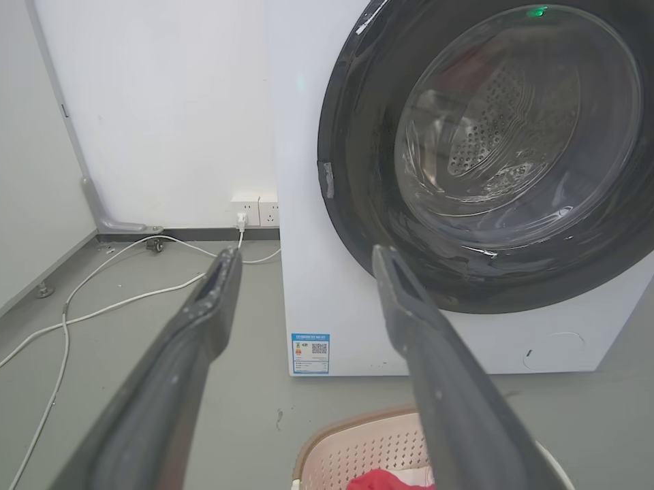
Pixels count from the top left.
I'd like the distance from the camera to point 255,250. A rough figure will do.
approx. 1.14 m
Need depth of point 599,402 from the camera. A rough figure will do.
approx. 0.64 m
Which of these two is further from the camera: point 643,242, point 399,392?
point 399,392
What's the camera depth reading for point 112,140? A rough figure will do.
approx. 1.00 m
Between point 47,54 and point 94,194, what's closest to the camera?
point 47,54
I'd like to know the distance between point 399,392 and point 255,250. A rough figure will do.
approx. 0.67 m
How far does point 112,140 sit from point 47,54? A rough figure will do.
approx. 0.27 m
